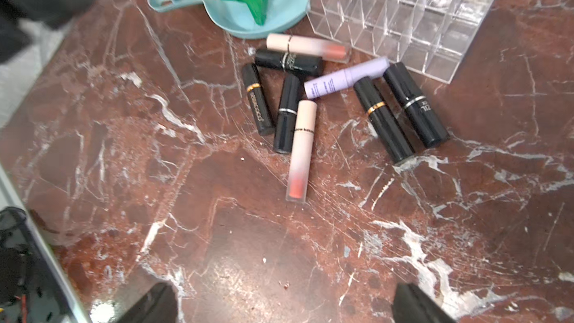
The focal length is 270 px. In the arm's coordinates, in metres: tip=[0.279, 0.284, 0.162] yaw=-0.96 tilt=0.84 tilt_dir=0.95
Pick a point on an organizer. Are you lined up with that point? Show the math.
Organizer: pixel (409, 14)
Where the gripper would land if it went straight down: (347, 258)
Gap right in the image: about 0.073 m
Gap up in the image: about 0.203 m
Image right, in the arm's axes = (cos(yaw), sin(yaw)) = (cos(-0.96), sin(-0.96)) = (0.574, -0.819)
Image up, in the arm's axes = (-sin(yaw), cos(yaw)) = (0.819, 0.574)
Move = gap right * image right + gap up * image up = 0.073 * (0.574, -0.819) + 0.203 * (0.819, 0.574) = (0.208, 0.057) m
Target = tip + move = (0.279, 0.284) + (0.208, 0.057) = (0.487, 0.341) m
Length of the move = sqrt(0.208^2 + 0.057^2) = 0.216 m
Lined up (within 0.02 m)? 0.216 >= 0.02, so no
